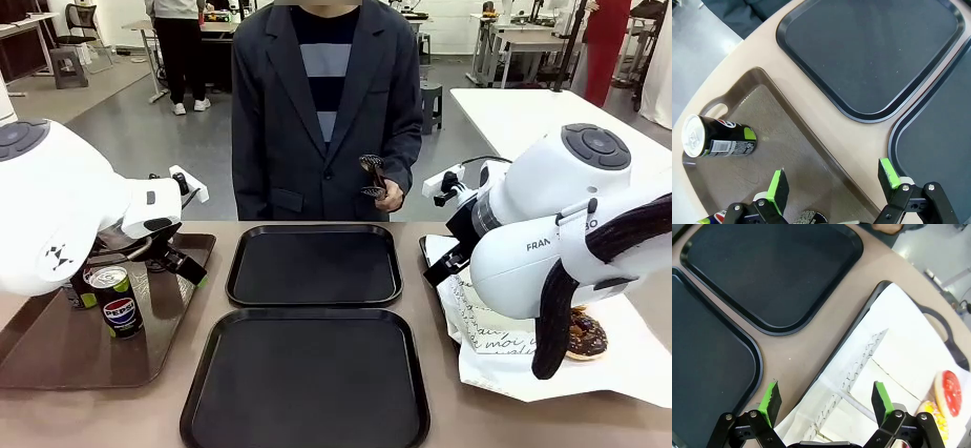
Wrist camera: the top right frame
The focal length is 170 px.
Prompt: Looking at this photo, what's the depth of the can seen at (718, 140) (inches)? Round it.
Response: It's about 7 inches away.

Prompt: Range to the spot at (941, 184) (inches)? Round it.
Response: About 8 inches.

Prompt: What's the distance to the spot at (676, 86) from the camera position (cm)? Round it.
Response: The spot at (676, 86) sits about 120 centimetres away.

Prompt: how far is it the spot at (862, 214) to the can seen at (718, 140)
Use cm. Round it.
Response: It's about 23 centimetres.

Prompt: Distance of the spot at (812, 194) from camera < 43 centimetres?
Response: Yes

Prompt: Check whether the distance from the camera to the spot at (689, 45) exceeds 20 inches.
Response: Yes

